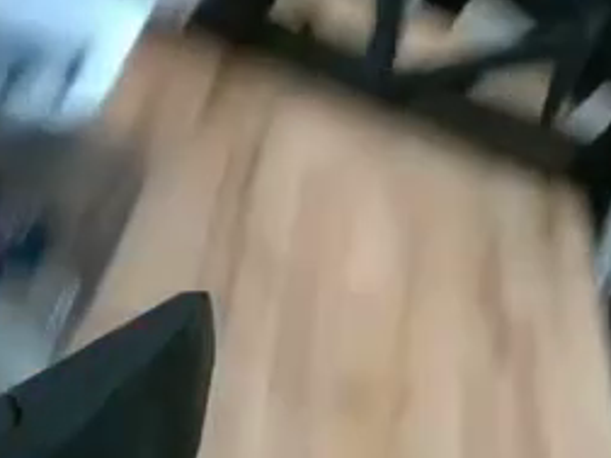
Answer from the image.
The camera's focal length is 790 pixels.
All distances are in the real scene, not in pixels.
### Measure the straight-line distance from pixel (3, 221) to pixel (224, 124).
About 17.8cm, straight-line.

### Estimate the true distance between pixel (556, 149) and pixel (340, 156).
Estimated: 24.1cm.

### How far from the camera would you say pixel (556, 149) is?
That's 72.7cm.

